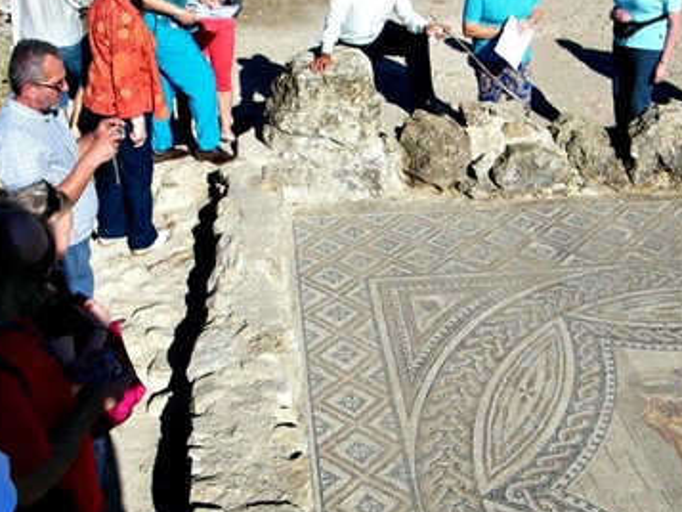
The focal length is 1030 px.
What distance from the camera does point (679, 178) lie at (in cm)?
576

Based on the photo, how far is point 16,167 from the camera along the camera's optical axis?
3.88m

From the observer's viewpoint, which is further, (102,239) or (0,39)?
(0,39)

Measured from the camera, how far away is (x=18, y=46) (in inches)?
153

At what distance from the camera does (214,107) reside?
5711mm

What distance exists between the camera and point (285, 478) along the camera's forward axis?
3.56 m

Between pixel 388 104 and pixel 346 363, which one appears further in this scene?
pixel 388 104

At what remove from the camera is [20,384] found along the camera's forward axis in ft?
7.82

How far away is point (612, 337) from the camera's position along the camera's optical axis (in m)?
4.51

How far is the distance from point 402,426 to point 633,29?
126 inches

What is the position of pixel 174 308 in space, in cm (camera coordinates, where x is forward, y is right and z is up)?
(494, -80, -25)

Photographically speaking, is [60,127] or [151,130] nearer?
[60,127]

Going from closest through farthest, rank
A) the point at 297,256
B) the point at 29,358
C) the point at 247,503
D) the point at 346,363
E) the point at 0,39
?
the point at 29,358 < the point at 247,503 < the point at 346,363 < the point at 297,256 < the point at 0,39

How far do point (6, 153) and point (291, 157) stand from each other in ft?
6.65

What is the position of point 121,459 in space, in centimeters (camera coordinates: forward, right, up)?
(409, -87, -81)

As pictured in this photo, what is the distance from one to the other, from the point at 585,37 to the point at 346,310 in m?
5.28

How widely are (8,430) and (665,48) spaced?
15.5ft

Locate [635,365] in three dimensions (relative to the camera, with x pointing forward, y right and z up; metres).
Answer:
(4.33, 1.25, -0.47)

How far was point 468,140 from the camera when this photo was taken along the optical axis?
5786 millimetres

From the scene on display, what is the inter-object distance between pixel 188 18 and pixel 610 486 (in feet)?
10.5

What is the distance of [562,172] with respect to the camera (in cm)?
569

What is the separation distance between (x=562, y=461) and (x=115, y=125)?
2.16m

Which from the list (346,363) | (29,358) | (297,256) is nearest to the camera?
(29,358)
